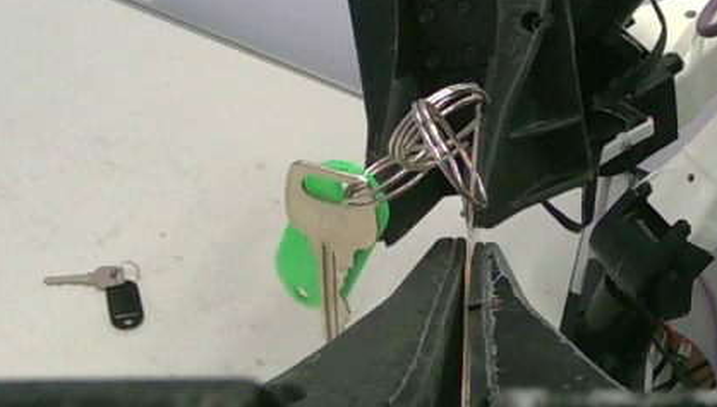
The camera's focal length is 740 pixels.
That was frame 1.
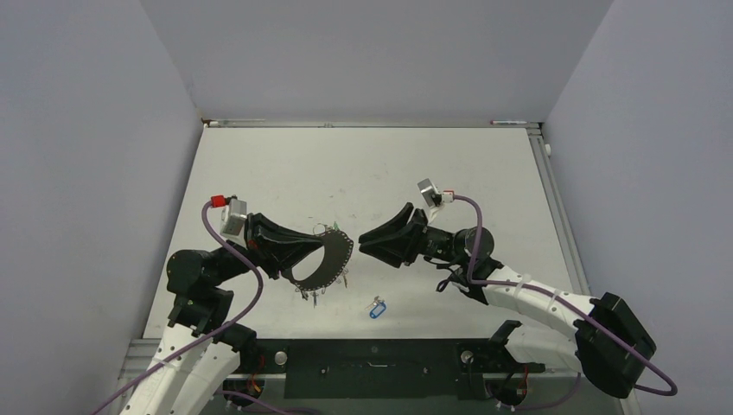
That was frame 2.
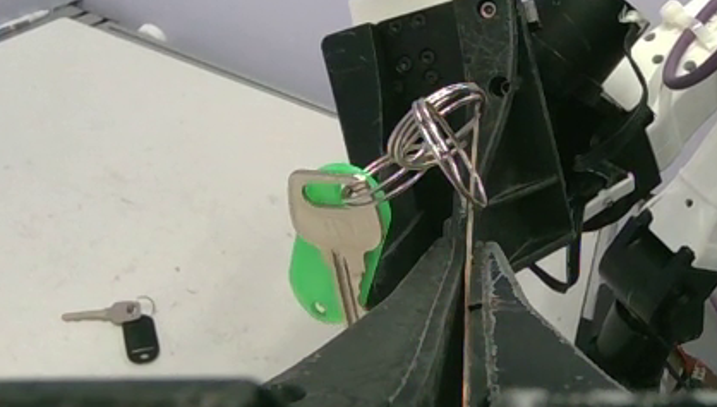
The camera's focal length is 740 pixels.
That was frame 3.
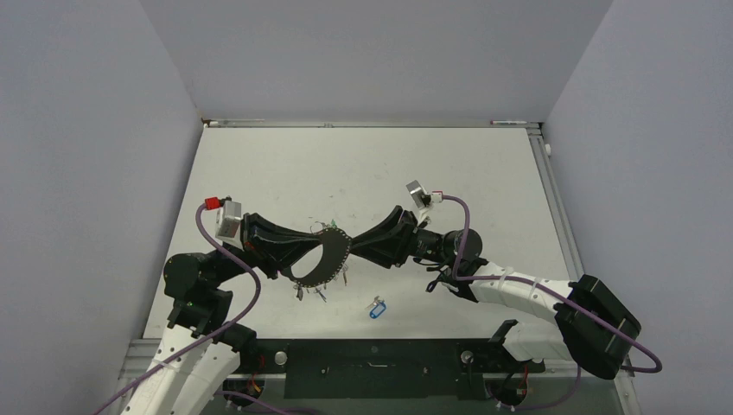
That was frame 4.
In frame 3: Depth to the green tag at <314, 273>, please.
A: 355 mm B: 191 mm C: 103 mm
B
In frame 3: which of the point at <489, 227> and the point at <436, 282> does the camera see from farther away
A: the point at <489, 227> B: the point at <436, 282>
A
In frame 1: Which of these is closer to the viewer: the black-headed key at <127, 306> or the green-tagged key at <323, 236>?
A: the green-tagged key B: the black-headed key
A
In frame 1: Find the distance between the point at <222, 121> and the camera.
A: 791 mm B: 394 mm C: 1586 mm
A
